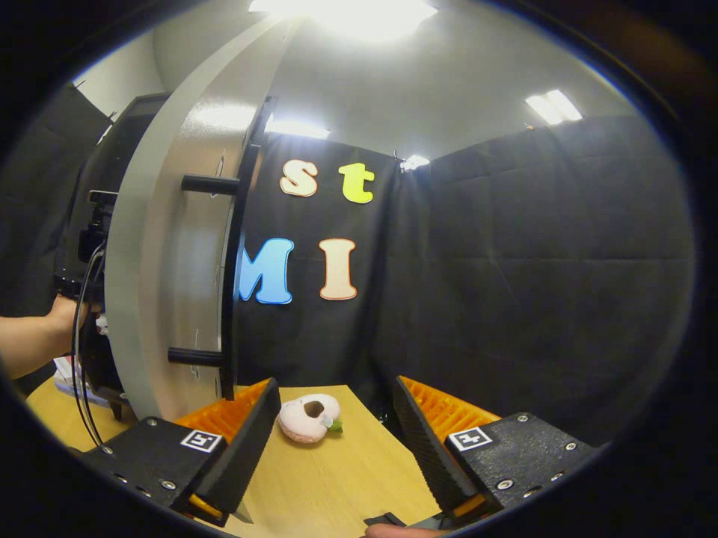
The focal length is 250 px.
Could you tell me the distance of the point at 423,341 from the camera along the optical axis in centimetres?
83.1

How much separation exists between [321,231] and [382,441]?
0.919 m

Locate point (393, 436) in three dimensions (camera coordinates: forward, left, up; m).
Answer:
(0.500, -0.109, -0.520)

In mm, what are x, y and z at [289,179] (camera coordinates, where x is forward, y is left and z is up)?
(995, 309, 469)

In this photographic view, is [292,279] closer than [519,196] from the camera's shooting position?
No

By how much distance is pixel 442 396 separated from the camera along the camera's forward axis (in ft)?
0.351

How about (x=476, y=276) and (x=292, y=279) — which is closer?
(x=476, y=276)

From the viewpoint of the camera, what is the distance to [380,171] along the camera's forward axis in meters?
1.223

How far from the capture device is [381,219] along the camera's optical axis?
1.135 meters

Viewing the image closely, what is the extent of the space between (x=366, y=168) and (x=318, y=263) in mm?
666

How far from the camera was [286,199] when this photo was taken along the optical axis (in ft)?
3.188

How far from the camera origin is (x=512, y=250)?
64.1 centimetres

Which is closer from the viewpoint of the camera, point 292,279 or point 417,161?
point 292,279

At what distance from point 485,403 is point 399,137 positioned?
2143 millimetres

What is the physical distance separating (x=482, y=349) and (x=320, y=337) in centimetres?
60.7

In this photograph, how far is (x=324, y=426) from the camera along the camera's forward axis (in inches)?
17.87

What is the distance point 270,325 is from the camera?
833 millimetres

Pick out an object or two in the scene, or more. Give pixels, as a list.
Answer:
- light wooden tabletop (335, 493)
- single white cabinet door (155, 269)
